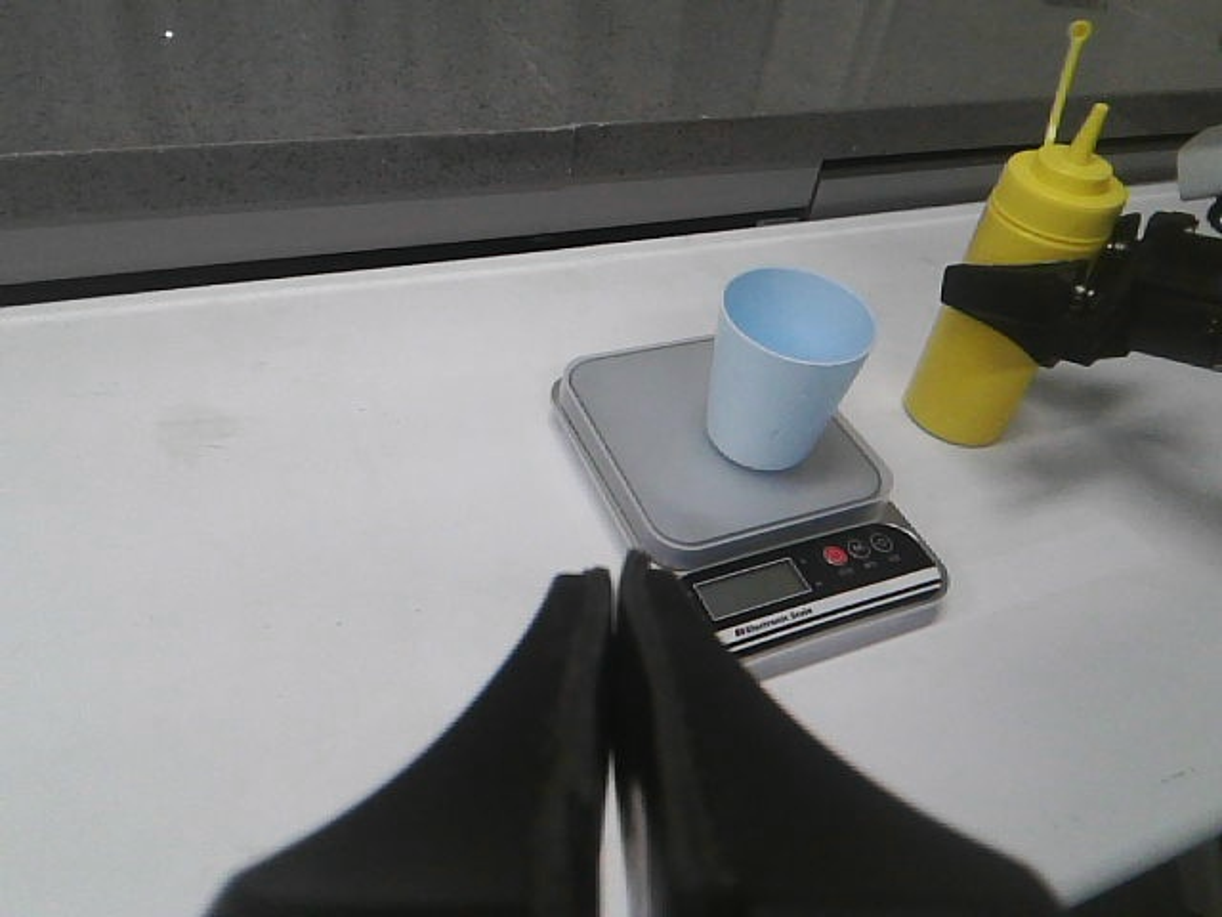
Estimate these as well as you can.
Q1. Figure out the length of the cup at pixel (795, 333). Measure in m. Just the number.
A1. 0.100

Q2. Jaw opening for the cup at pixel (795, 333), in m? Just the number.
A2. 0.064

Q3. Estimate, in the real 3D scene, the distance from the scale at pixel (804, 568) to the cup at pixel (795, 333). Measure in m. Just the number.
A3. 0.119

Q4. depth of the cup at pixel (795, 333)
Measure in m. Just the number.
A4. 0.479

